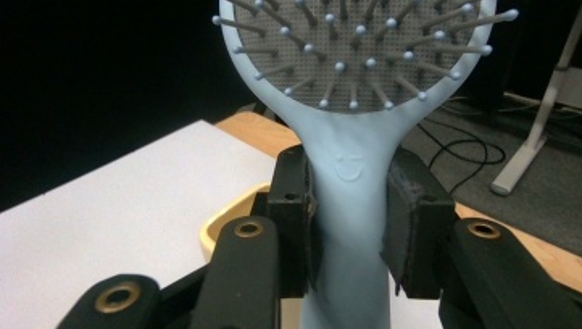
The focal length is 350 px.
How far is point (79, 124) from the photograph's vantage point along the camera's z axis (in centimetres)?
74.7

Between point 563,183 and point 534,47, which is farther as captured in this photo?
point 534,47

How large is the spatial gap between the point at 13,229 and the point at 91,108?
39.1 cm

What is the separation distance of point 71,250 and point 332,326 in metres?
0.40

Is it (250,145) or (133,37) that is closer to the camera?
(250,145)

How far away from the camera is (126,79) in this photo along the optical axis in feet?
2.64

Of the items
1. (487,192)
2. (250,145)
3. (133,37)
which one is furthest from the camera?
(487,192)

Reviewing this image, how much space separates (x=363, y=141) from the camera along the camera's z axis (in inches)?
3.21

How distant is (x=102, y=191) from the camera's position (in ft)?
1.57

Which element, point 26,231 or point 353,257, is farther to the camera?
point 26,231

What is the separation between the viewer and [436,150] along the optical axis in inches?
62.69

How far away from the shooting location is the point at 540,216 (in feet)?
4.01

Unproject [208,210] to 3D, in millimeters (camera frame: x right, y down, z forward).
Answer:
(-99, 56, 435)

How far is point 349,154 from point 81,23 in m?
0.80

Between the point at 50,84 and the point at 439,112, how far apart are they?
173.1 cm

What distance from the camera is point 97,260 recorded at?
38.5 centimetres

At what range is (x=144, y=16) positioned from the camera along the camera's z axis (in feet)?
2.64

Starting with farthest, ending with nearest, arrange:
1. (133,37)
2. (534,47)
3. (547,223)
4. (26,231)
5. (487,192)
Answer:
1. (534,47)
2. (487,192)
3. (547,223)
4. (133,37)
5. (26,231)

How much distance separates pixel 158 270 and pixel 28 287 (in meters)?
0.12

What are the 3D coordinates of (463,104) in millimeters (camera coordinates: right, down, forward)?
(974, -341, 1911)

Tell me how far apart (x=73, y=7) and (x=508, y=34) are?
1.53 metres

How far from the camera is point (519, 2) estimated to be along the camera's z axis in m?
1.33

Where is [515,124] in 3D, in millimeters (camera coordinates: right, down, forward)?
(1140, -201, 1707)
